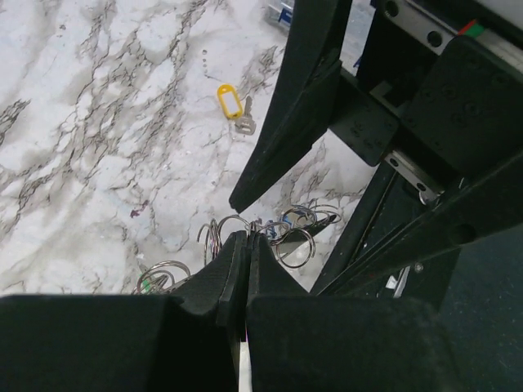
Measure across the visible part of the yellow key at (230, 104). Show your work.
Real span ≈ 5.0 cm
Edges: (222, 84), (237, 119)
Apparent span = √((237 − 222)² + (119 − 84)²) = 38 px
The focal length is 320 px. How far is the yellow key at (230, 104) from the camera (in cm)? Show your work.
Distance from the camera = focal length × real span / apparent span = 320 × 5.0 / 38 = 42.1 cm
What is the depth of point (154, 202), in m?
0.349
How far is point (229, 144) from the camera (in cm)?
38.7
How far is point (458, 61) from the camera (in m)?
0.102
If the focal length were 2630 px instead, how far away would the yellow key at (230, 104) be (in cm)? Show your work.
Distance from the camera = focal length × real span / apparent span = 2630 × 5.0 / 38 = 346.1 cm
